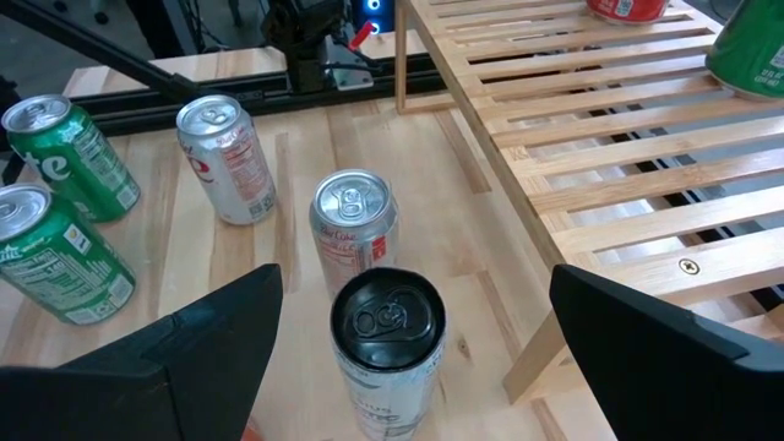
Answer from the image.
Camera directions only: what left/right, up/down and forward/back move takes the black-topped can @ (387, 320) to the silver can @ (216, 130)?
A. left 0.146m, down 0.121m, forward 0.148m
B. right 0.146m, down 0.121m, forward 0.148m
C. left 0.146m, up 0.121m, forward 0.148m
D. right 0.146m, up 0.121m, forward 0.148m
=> C
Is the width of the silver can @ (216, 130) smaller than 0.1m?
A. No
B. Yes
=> B
